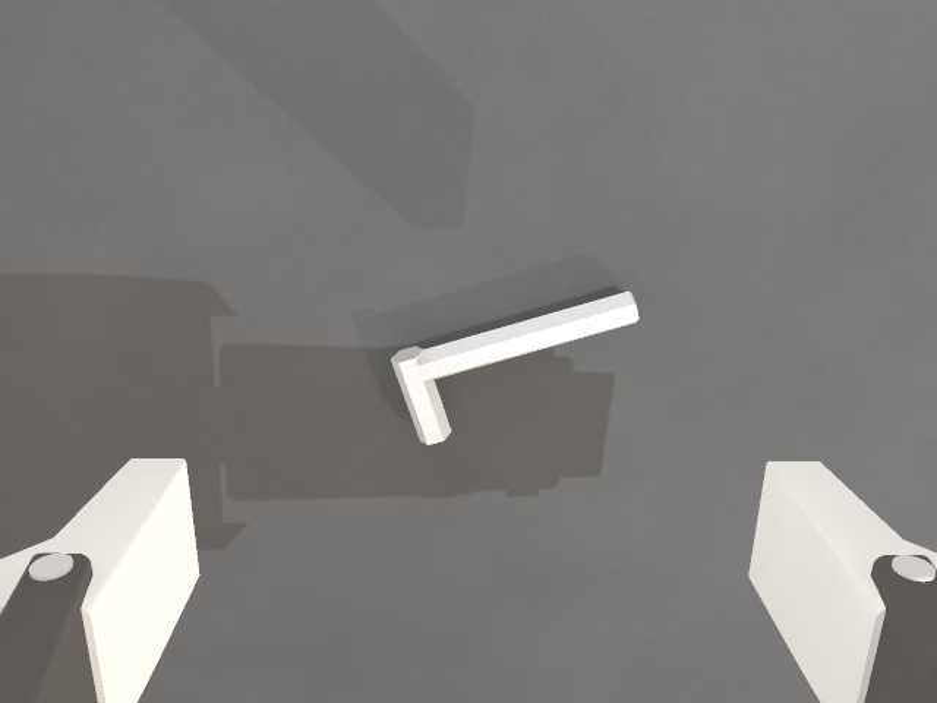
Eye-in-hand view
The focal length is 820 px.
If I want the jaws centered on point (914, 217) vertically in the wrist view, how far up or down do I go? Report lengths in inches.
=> 1.6 inches up.
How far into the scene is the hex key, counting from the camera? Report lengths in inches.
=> 5.8 inches.
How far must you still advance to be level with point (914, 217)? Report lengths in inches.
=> 1.3 inches.
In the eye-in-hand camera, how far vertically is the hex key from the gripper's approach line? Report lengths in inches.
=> 0.7 inches up.
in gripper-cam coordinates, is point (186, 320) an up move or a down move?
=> Up.
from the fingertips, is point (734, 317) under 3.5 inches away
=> Yes.
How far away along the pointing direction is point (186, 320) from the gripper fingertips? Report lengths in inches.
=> 1.2 inches.
